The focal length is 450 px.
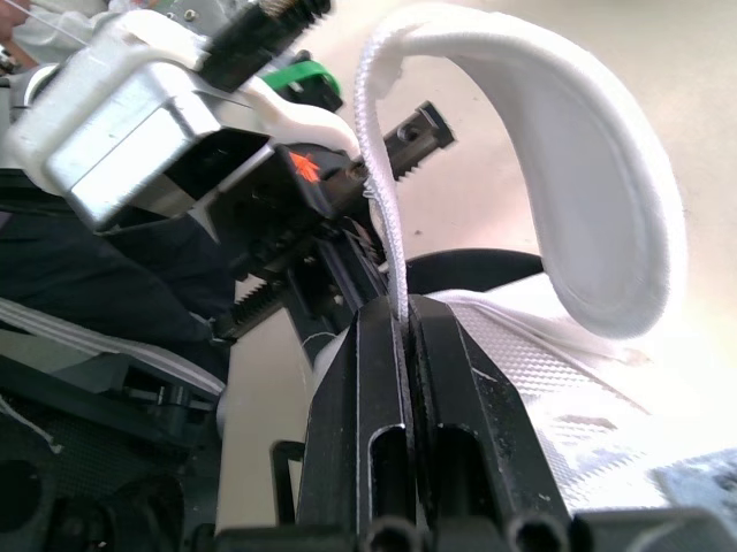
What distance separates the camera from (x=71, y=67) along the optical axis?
0.08m

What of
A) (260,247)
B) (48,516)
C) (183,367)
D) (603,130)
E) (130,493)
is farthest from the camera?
(183,367)

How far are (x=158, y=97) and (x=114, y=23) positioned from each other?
0.048 ft

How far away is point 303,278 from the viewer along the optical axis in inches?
5.55

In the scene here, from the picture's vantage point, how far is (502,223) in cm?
17.7

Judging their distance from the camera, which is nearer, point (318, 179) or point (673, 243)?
point (673, 243)

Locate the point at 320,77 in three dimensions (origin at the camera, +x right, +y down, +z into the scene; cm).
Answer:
(-1.9, -7.7, 16.8)

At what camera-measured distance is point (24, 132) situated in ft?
0.28

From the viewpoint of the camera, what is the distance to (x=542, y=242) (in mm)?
101

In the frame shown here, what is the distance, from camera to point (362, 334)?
7.6cm

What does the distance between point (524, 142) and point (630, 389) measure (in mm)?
59

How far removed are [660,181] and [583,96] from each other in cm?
1.7

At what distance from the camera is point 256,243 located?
5.24 inches

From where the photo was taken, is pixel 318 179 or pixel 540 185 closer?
pixel 540 185

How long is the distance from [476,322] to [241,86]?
0.08 meters

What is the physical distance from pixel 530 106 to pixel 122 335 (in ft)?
2.75

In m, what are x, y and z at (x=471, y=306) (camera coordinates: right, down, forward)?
(0.024, 0.006, 0.109)

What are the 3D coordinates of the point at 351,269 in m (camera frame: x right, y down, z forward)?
(-0.006, -0.003, 0.133)

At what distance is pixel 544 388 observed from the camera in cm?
9.7

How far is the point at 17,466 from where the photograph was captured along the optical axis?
0.22 m

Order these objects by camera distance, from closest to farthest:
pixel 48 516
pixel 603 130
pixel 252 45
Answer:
pixel 603 130
pixel 252 45
pixel 48 516

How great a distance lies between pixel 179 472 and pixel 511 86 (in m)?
0.35

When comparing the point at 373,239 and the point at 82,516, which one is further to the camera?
the point at 82,516
